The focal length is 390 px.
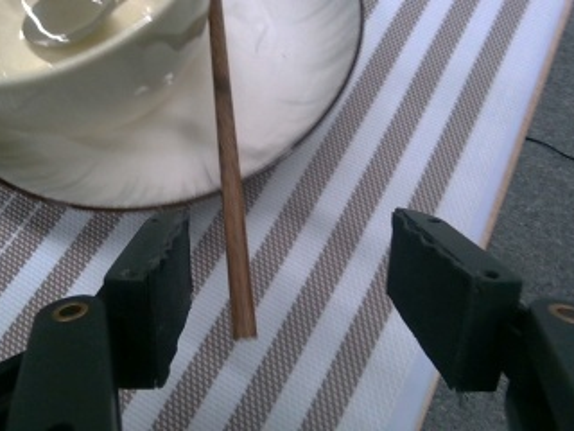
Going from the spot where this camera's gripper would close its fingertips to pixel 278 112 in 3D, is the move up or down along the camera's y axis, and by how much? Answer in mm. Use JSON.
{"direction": "up", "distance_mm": 51}

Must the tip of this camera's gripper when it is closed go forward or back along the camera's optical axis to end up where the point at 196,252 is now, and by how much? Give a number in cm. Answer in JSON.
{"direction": "forward", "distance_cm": 4.4}

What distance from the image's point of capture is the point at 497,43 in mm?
202

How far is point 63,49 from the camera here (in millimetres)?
159

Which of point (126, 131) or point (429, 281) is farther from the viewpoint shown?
point (126, 131)

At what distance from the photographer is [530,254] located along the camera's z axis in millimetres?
855

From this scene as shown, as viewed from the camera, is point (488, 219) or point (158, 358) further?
point (488, 219)

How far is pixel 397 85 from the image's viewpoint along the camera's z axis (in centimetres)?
19.0

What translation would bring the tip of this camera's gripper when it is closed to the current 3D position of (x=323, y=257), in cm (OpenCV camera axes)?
(1.5, 1.1, 4.7)

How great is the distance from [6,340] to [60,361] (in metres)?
0.116

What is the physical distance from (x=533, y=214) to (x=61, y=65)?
0.987 meters

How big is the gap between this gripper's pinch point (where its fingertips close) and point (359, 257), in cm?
5.7

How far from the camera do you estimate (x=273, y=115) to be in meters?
0.168

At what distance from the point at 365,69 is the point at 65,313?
0.172m

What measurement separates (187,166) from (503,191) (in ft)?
0.467

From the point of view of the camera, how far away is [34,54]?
161 millimetres

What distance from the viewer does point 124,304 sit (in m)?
0.068

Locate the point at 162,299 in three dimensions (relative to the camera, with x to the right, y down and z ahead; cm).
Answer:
(-2.4, 1.6, 7.4)

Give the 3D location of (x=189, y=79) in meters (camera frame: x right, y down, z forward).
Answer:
(-0.044, -0.061, 0.173)

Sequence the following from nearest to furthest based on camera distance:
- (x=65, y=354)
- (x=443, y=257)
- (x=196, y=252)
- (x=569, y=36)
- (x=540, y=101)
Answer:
(x=65, y=354)
(x=443, y=257)
(x=196, y=252)
(x=540, y=101)
(x=569, y=36)

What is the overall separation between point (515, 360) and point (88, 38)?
183 millimetres

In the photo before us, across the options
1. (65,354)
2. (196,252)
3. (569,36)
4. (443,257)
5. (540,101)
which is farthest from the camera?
(569,36)

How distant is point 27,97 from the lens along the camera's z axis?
101 mm

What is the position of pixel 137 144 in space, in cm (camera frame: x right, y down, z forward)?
(-6.4, -3.0, 16.2)

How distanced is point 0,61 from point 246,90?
4.14 inches

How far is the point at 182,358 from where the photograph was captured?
14.2 centimetres

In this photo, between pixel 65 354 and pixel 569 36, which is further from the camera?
pixel 569 36
